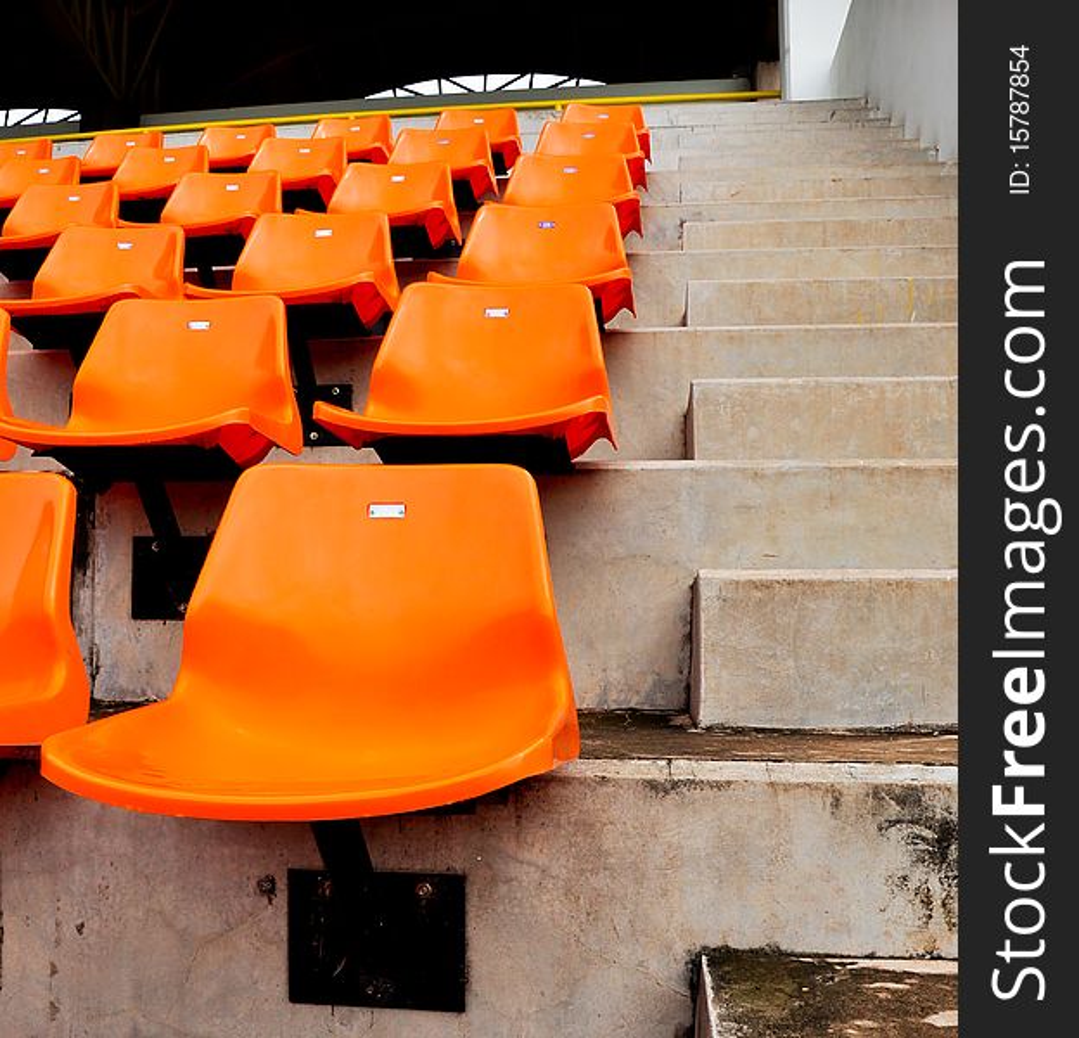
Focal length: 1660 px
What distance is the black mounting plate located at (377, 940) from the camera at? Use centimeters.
142.1 centimeters
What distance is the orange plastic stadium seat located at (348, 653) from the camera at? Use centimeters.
149.8 centimeters
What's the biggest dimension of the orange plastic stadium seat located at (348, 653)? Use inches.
18.5 inches
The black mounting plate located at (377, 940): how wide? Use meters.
0.150 meters
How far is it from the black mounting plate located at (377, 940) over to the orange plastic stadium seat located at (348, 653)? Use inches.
10.0 inches
